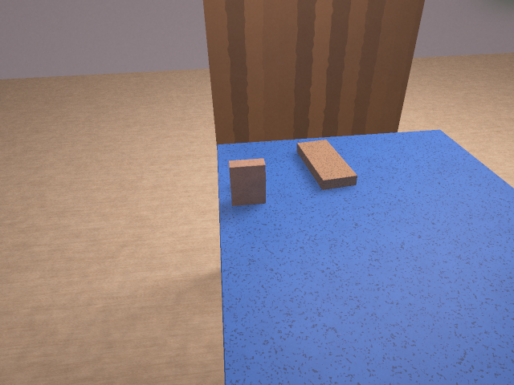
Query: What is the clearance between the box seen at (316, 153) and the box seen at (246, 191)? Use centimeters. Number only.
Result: 15.7
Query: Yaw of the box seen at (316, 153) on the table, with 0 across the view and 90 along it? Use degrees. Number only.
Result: 78
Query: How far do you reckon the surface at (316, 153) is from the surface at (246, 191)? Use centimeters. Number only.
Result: 29.1
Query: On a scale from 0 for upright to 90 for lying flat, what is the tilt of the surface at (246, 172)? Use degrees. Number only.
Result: 0
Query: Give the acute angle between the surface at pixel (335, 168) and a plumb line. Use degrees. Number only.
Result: 90
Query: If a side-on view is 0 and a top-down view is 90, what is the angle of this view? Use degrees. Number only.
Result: 34
